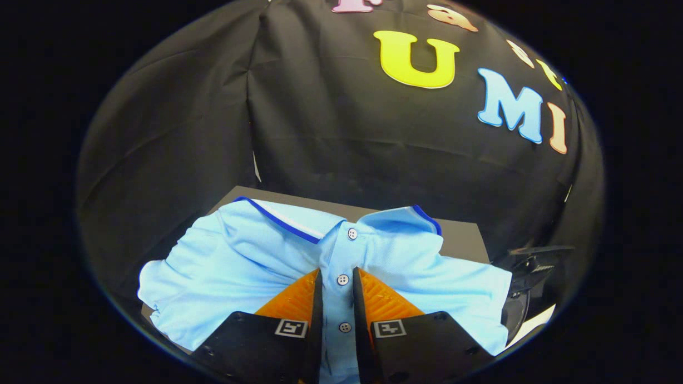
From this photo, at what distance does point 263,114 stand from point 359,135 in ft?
1.215

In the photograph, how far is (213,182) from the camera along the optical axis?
50.7cm

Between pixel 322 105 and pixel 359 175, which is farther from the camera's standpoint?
pixel 359 175

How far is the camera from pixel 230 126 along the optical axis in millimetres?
496

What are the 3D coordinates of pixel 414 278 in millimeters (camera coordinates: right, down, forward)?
(59, 80, 121)

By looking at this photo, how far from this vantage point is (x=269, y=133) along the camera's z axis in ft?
1.987

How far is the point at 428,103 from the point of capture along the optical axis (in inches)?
19.62

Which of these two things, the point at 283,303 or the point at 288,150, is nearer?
the point at 283,303

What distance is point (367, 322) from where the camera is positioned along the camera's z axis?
0.216 ft

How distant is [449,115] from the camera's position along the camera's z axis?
498mm

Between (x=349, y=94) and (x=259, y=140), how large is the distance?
38.8cm

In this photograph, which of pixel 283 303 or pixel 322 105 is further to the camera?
pixel 322 105

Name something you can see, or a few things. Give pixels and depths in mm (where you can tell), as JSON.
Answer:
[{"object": "washing machine", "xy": [530, 266]}, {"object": "light blue polo shirt", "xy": [232, 262], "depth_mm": 134}, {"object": "dark table", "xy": [461, 239], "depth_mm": 189}]

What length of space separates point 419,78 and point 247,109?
630mm

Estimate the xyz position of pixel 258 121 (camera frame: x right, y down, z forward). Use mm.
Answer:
(-309, -306, 571)

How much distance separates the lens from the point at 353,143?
2.087 feet

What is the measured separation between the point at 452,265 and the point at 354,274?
91 mm

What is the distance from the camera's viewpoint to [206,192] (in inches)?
19.22
